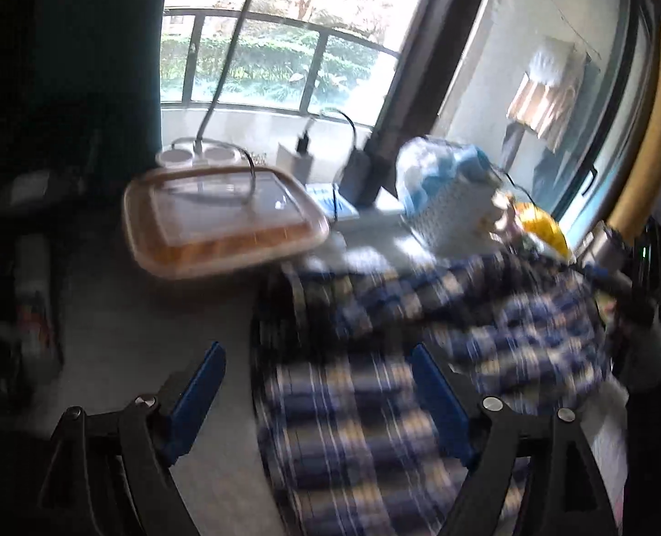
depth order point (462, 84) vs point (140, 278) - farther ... Point (462, 84)
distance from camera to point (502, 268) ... 293 millimetres
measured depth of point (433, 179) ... 333 millimetres
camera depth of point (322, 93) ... 1679 millimetres
